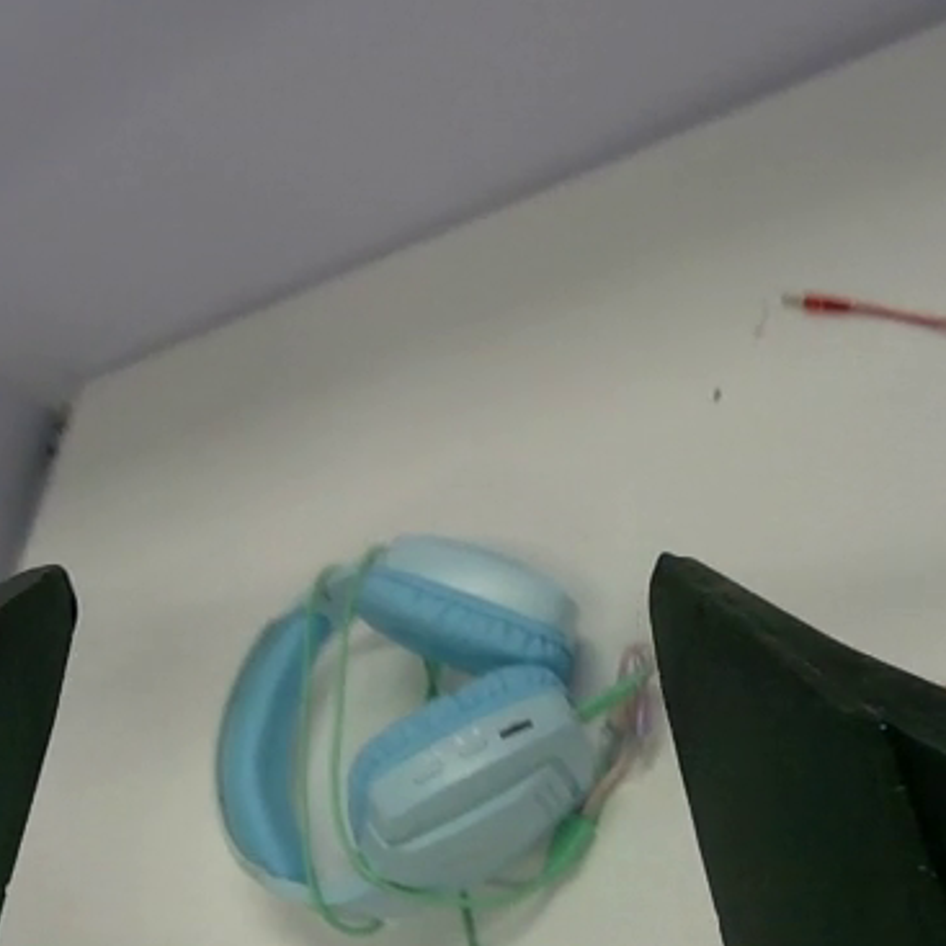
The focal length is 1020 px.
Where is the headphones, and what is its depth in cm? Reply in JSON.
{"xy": [478, 782], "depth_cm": 40.1}
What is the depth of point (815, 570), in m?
0.449
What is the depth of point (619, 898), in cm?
42.4
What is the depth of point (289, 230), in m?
0.789
